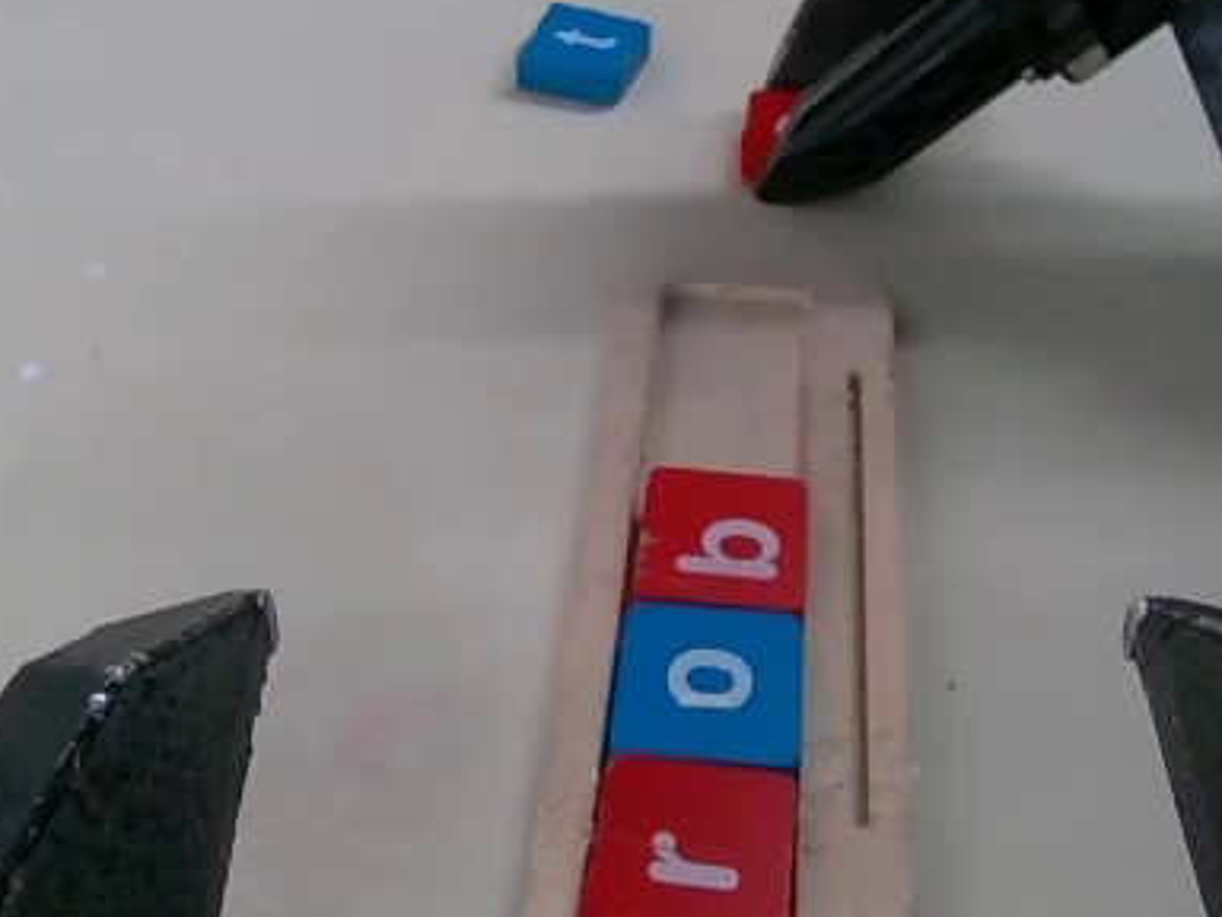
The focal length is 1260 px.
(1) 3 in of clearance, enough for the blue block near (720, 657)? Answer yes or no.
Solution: yes
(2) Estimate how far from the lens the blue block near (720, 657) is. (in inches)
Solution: The blue block near (720, 657) sits about 8 in away.
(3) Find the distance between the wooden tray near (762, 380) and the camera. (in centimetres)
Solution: I'd say 26 cm.
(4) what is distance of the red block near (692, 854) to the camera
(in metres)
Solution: Depth: 0.19 m.
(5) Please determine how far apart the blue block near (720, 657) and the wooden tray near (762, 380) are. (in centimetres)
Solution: Roughly 7 cm in a straight line.
